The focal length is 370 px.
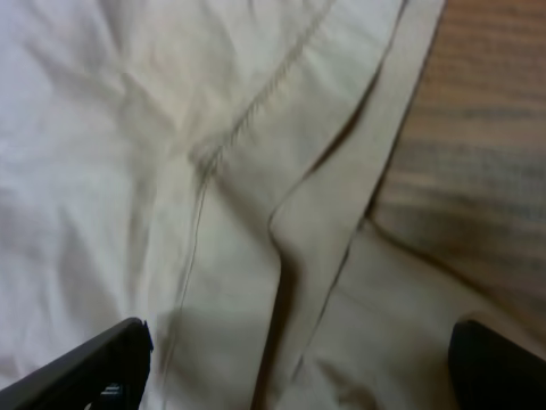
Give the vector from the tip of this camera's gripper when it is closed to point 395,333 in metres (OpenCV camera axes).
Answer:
(0.033, 0.007, 0.022)

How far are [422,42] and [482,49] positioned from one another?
0.80 inches

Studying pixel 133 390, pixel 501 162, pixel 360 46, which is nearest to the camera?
pixel 133 390

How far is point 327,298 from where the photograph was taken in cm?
12.7

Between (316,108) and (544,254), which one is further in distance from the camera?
(316,108)

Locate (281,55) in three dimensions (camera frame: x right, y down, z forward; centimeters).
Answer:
(0.4, -5.9, 14.4)

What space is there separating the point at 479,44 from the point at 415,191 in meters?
0.055

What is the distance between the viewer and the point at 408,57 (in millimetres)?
130

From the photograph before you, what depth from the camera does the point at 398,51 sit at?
13.2 cm

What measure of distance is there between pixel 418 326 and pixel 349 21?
113 mm

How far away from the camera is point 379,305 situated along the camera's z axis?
0.394 ft

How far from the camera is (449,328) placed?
11.2 centimetres

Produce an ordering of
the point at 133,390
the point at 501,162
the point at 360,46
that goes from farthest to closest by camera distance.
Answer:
1. the point at 360,46
2. the point at 501,162
3. the point at 133,390

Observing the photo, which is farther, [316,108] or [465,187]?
[316,108]

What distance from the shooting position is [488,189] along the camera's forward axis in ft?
0.376

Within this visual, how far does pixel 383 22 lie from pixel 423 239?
81 mm

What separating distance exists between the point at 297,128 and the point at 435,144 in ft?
0.163

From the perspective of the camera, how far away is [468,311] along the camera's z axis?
11.2 cm

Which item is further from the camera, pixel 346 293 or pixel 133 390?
pixel 346 293

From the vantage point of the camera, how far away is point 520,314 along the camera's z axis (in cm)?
10.7

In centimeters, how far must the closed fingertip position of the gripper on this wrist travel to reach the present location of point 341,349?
3.6

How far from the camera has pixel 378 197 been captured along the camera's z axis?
13.0 centimetres

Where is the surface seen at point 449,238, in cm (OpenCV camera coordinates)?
(5.9, 1.1, 11.8)

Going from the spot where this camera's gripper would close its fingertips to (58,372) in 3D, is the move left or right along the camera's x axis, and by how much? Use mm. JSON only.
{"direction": "left", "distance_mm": 44}

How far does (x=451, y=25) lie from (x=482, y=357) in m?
0.110

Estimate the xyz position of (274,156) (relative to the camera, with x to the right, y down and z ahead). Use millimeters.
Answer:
(1, -18, 139)

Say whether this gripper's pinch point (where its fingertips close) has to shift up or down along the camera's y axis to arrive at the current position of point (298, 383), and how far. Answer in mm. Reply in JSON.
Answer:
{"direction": "down", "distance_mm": 27}
